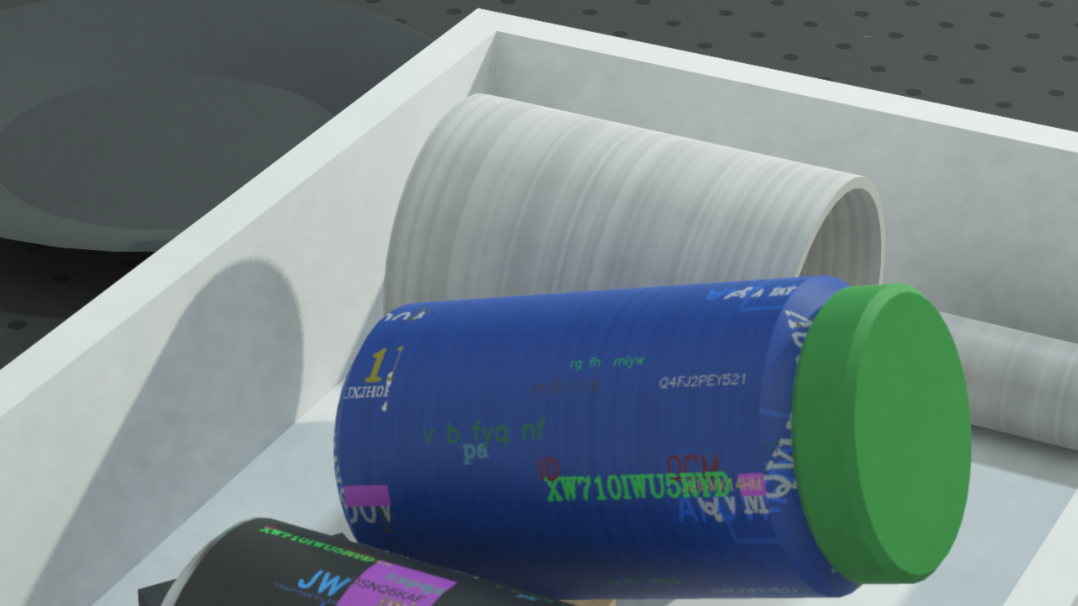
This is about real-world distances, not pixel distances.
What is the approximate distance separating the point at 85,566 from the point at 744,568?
0.616 ft

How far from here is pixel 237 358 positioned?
32.34 inches

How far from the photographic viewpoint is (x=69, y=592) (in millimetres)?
768

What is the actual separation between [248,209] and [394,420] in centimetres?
13.2

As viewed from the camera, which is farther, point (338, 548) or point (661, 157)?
point (661, 157)

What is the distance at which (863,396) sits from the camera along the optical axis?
0.65 metres

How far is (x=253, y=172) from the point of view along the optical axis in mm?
1000

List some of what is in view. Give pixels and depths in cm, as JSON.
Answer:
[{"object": "plate", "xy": [168, 106], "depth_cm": 104.3}]

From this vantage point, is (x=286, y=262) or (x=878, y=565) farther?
(x=286, y=262)

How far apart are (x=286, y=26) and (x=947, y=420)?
44.6 cm

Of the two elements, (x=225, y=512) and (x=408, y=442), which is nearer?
(x=408, y=442)

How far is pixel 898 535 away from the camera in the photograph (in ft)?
2.18

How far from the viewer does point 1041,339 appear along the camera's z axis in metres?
0.85

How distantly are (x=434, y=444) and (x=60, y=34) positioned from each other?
419mm

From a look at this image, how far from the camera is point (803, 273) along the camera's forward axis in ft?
2.74

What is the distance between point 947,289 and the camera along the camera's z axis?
895 millimetres

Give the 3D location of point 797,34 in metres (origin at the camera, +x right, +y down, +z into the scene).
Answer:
(0.094, -0.098, 1.117)

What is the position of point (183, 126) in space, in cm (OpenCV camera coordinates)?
(-11.9, -5.9, 103.0)
